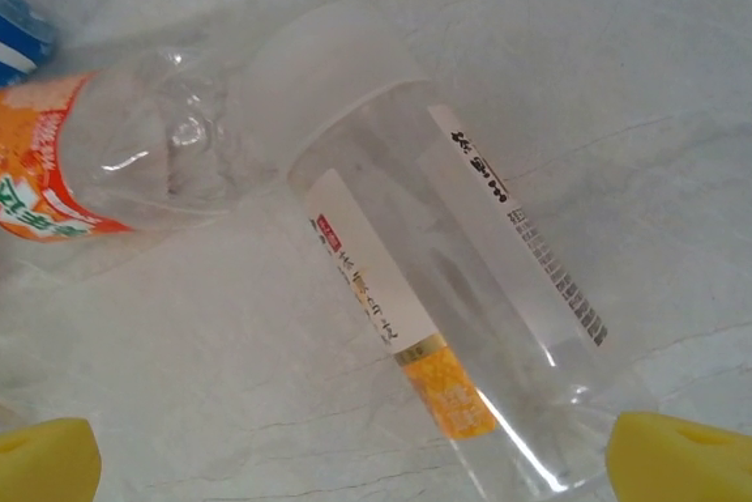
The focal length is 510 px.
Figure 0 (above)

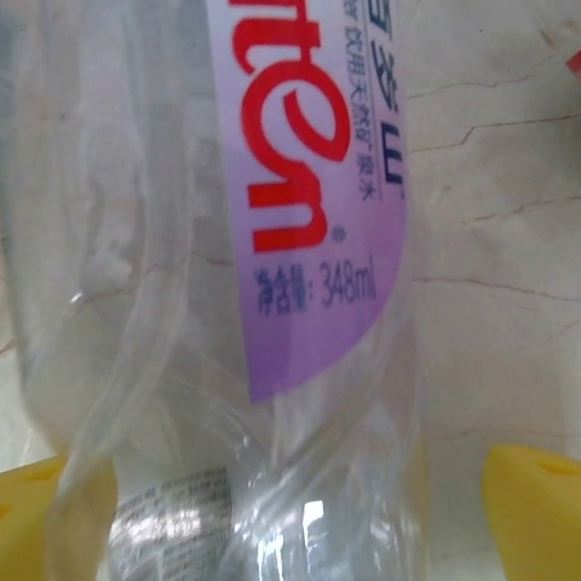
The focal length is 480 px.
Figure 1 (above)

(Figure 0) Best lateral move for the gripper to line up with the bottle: right.
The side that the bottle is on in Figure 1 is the left.
